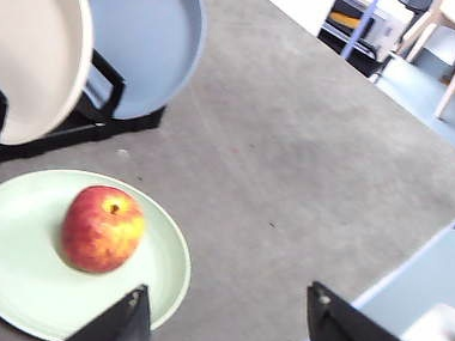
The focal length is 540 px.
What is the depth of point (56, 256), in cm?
50.2
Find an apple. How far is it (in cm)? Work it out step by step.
Position in the image: (104, 221)
Endpoints: (84, 269), (119, 190)
Apparent size = sqrt((119 - 84)^2 + (269 - 190)^2) = 86 px
Physical size ≈ 7.7 cm
Depth = focal length * physical size / apparent size = 540 * 7.7 / 86 = 48.3 cm
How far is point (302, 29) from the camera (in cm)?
112.9
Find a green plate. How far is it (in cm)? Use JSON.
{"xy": [17, 269], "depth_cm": 47.7}
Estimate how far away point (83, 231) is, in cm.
46.9
